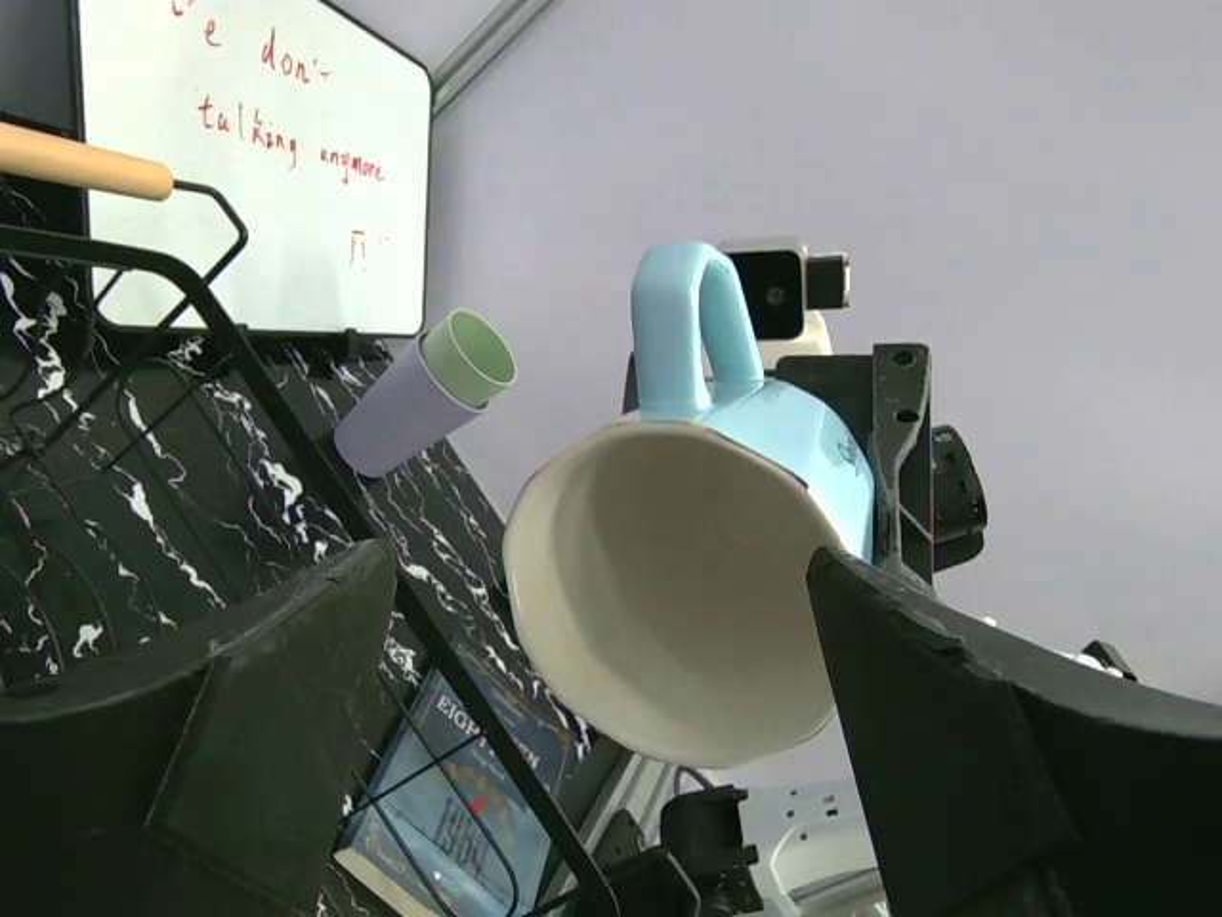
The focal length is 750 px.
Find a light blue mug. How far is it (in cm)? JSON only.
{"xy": [663, 539], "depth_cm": 17.8}
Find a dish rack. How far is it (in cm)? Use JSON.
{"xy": [79, 447], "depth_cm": 46.1}
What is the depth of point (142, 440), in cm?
50.3
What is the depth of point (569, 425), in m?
0.886
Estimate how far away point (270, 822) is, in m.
0.094
